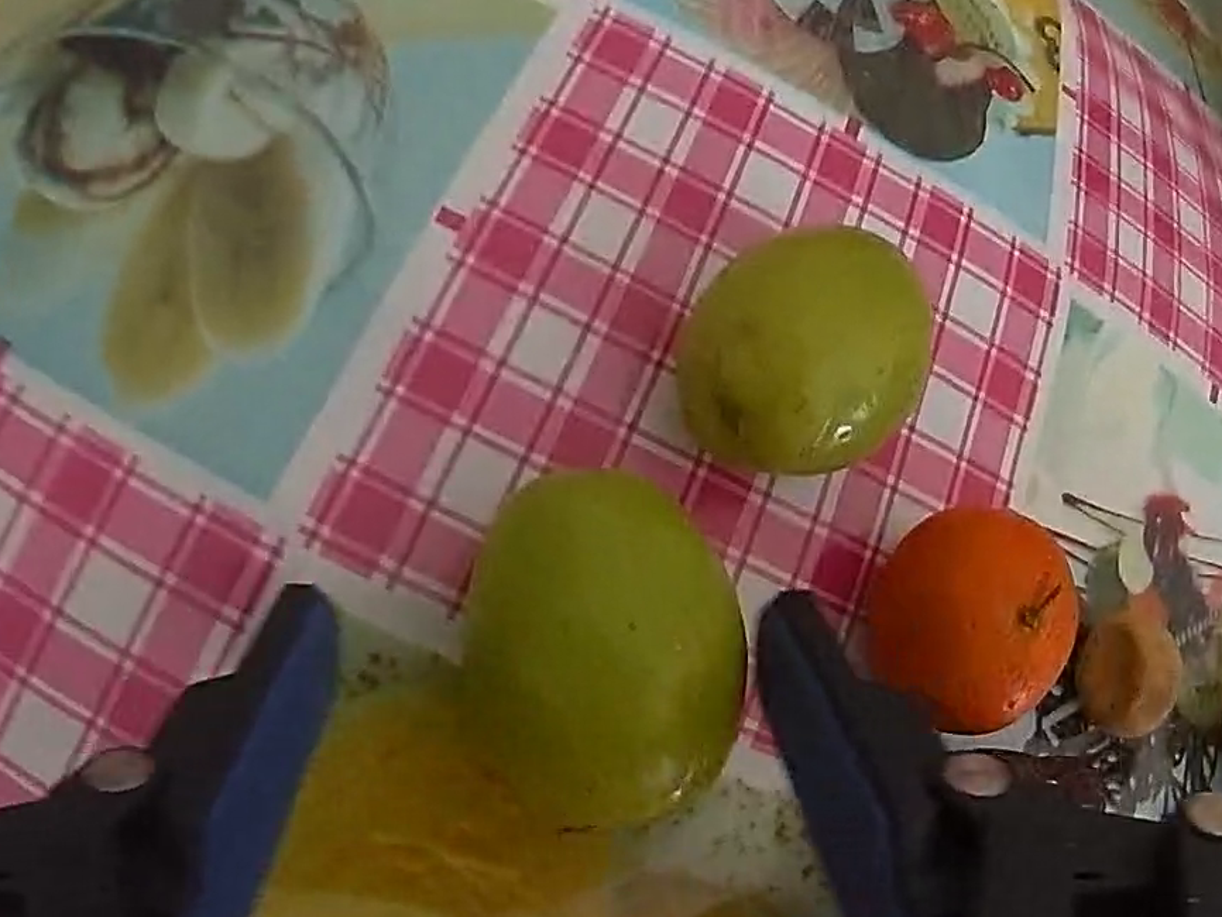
**Question:** Which way do you tap the orange at [974, 604], left or right in this view, to close the gap between it and the green round fruit at [606, 624]?
(a) right (b) left
**Answer:** b

**Question:** If something struck the orange at [974, 604] on its left as seen in the photo, would the orange at [974, 604] move toward the edge or the middle of the frame?
(a) the middle (b) the edge
**Answer:** b

